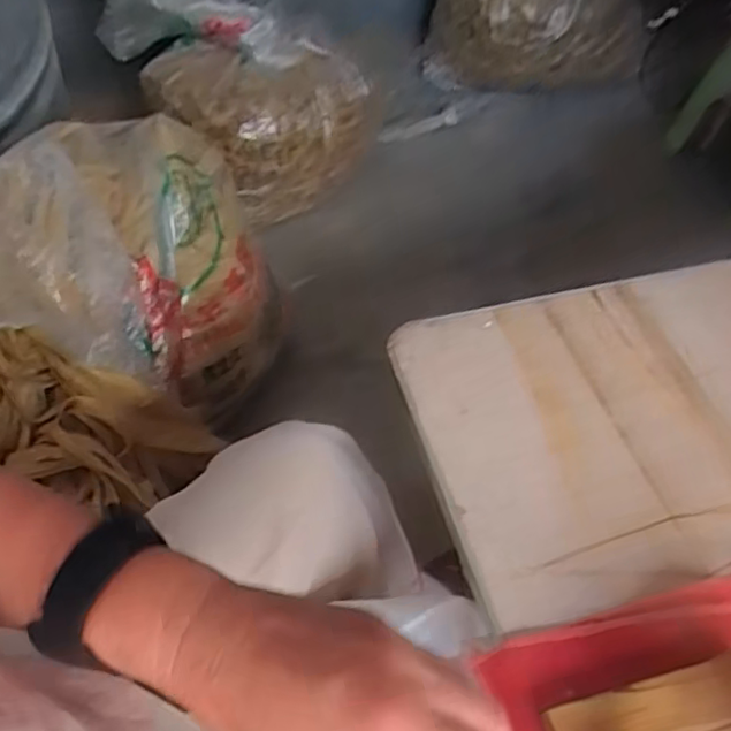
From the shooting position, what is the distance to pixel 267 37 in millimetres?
1276

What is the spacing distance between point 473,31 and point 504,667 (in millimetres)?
1427

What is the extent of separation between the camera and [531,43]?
5.141 ft

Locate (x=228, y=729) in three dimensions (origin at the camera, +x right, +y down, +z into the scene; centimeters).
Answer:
(-4.8, 13.0, 22.4)

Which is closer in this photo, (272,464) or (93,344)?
(272,464)

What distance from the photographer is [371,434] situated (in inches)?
44.23

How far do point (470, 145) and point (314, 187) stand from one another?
39.2 cm

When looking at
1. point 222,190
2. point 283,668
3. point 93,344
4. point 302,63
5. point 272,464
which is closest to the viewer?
point 283,668

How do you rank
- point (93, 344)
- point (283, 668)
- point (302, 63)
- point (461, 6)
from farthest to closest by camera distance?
1. point (461, 6)
2. point (302, 63)
3. point (93, 344)
4. point (283, 668)

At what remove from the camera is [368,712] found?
0.22m

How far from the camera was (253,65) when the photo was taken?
1.26 m

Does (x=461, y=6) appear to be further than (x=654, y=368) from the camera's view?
Yes

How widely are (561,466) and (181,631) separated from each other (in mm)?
292

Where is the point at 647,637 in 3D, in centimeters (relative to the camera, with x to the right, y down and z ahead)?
(14.9, 15.0, 38.2)

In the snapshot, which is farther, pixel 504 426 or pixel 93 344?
pixel 93 344

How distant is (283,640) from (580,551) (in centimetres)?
23.9

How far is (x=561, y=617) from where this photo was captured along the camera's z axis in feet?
1.28

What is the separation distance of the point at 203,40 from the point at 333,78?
0.23 meters

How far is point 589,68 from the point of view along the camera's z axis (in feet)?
5.39

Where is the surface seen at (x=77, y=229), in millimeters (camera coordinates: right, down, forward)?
(-320, -140, 783)

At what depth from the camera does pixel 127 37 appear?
129.7cm

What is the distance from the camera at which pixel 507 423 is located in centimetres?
47.9

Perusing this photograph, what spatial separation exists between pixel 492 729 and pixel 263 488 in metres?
0.29
